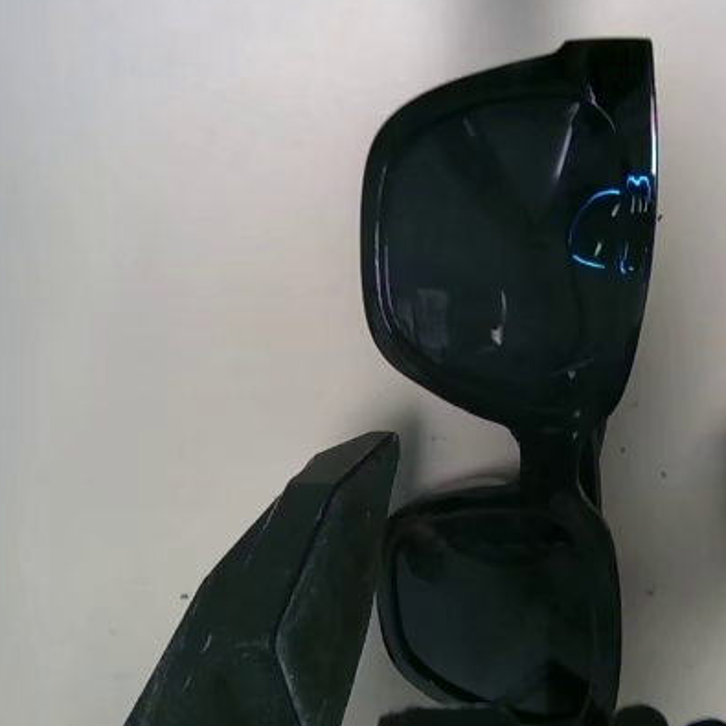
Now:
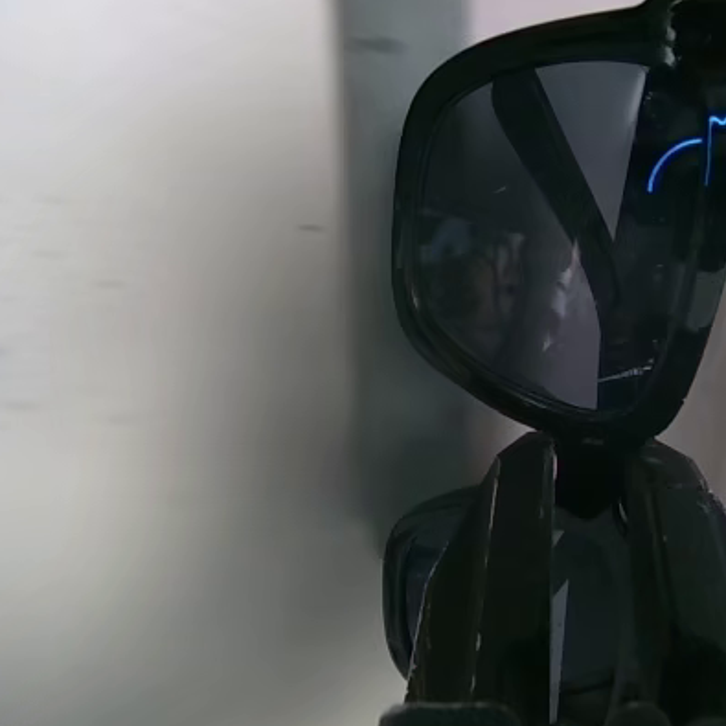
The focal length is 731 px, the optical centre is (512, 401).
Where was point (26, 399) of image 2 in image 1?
hidden
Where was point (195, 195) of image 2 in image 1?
out of view
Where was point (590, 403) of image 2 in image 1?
moved
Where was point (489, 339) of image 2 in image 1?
moved
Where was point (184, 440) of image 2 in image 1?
[707, 615]
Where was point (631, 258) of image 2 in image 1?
moved
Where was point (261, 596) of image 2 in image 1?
out of view
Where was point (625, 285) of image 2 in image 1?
moved
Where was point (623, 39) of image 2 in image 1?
on the gripper
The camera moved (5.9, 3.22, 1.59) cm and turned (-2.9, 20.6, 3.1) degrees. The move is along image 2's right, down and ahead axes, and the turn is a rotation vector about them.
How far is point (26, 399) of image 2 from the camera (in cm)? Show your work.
Same point in image 1: hidden, so can't triangulate
Estimated depth ≈ 14.6 cm
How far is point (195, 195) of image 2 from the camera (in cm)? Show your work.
Same point in image 1: out of view, so can't triangulate
Estimated depth ≈ 14.7 cm
